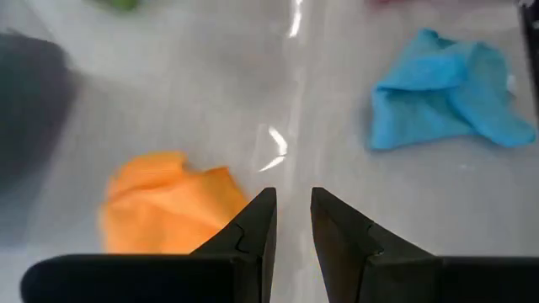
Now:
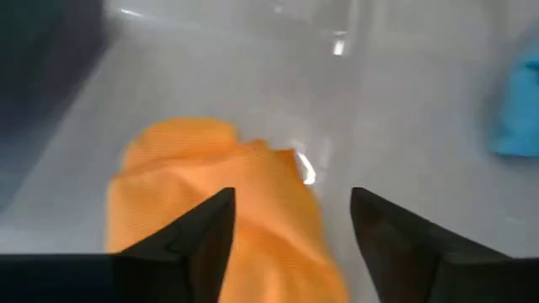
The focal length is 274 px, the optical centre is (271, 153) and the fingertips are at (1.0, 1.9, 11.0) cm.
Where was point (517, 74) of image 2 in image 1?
[374, 95]
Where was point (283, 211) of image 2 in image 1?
[225, 216]
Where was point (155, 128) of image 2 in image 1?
[126, 163]
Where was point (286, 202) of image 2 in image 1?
[228, 211]
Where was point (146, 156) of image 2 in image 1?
[122, 187]
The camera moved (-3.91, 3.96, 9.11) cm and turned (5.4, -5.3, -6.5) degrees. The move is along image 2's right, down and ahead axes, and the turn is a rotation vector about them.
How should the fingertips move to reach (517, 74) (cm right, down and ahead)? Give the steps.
In image 1: (374, 95)
Lens distortion: small
Corrected for the turn = (374, 95) rotated by (-5.4, 5.3, 6.5) degrees = (407, 133)
Shift in x = 407 - 517 = -110 px
Pixels from centre = 407 - 271 = 136 px
Depth = (focal length * move right - pixels from centre * move ahead) / shift = (274 * (-3.91) - 136 * 9.11) / (-110) = (-1071.34 - 1238.96) / (-110) = -2310.3 / (-110) = 21.0 cm
Right of the camera: about 19.2 cm
Down from the camera: about -6.2 cm
Offset = (right, down, depth) - fingertips = (19.2, -6.2, 21.0) - (1.0, 1.9, 11.0) = (18.2, -8.1, 10.0) cm
Between the fingers? no
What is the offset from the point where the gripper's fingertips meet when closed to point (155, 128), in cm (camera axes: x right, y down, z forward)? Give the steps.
In image 1: (126, 163)
Lens distortion: small
Corrected for the turn = (126, 163) rotated by (-5.4, 5.3, 6.5) degrees = (155, 173)
Shift in y = 173 - 128 = 45 px
Pixels from centre = 173 - 153 = 20 px
Depth = (focal length * move down - pixels from centre * move ahead) / shift = (274 * 3.96 - 20 * 9.11) / 45 = (1085.04 - 182.2) / 45 = 902.84 / 45 = 20.1 cm
Right of the camera = (x - centre x) * depth / focal length = (155 - 271) * 20.1 / 274 = -8.5 cm
Down from the camera = (y - centre y) * depth / focal length = (128 - 153) * 20.1 / 274 = -1.8 cm
Offset = (right, down, depth) - fingertips = (-8.5, -1.8, 20.1) - (1.0, 1.9, 11.0) = (-9.5, -3.7, 9.1) cm
Between the fingers? no
